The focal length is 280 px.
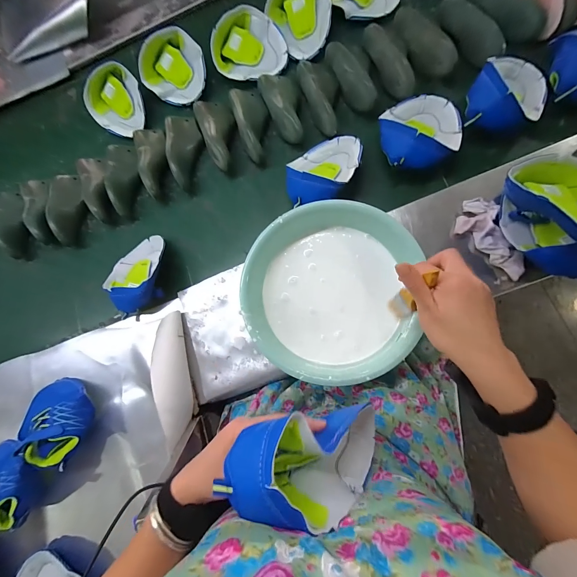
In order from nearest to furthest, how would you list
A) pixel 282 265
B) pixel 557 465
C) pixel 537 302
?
pixel 557 465 → pixel 282 265 → pixel 537 302

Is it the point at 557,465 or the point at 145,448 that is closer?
the point at 557,465

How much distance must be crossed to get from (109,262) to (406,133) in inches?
30.44

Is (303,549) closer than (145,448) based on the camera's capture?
Yes

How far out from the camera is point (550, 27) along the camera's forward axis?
0.60 meters

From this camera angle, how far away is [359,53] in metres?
0.67

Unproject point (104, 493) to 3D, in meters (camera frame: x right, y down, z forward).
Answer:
(-0.376, 0.421, 0.574)

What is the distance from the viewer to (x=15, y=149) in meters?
0.84

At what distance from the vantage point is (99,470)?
22.50 inches

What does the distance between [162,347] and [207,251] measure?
23.4 centimetres

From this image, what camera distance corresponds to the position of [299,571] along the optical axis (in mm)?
174

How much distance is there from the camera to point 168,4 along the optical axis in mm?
804

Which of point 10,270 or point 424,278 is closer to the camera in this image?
point 424,278

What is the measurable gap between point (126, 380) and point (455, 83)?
0.99 meters

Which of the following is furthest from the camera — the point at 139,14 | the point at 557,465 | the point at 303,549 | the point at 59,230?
the point at 139,14

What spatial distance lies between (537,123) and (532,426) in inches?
25.53

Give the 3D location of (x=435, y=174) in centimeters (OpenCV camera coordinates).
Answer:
(31.9, -24.8, 60.9)

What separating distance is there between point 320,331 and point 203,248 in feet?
1.13

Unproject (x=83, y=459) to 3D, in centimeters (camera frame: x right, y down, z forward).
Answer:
(-43.1, 35.9, 58.9)

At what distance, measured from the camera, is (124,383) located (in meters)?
0.60

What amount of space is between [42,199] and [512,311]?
174.5 cm

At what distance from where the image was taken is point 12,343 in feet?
2.45

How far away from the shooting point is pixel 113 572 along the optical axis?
276 mm
